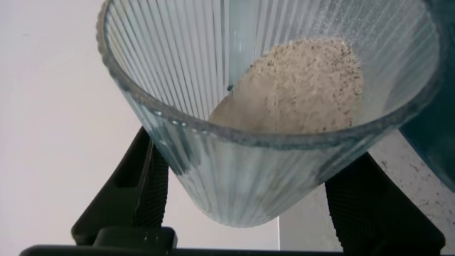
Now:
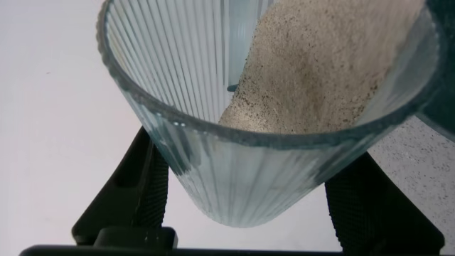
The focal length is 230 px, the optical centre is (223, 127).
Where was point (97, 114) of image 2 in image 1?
[64, 97]
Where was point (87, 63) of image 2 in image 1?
[73, 39]
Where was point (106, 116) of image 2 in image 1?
[75, 102]
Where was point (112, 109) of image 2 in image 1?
[85, 96]
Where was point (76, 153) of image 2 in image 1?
[22, 134]
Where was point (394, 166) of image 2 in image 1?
hidden
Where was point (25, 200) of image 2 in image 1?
out of view
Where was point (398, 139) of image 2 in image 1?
hidden
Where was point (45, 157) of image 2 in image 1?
out of view
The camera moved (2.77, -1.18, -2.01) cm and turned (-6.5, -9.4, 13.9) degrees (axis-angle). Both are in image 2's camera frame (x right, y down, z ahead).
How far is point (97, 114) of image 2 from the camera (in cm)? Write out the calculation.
Match in image 1: (64, 97)
Lens distortion: small
Corrected for the turn = (64, 97) rotated by (6.5, 9.4, -13.9) degrees = (108, 106)
Disparity in x = 108 - 97 = 11 px
Pixels from centre = 108 - 223 = -115 px
Depth = (focal length * move right - pixels from centre * move ahead) / disparity = (230 * 2.77 - (-115) * (-2.01)) / 11 = (637.1 - 231.15) / 11 = 405.95 / 11 = 36.9 cm
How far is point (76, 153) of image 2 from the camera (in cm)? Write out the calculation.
Match in image 1: (22, 134)
Lens distortion: small
Corrected for the turn = (22, 134) rotated by (6.5, 9.4, -13.9) degrees = (85, 147)
Disparity in x = 85 - 76 = 9 px, too small to triangulate
Depth ~ 39.7 cm
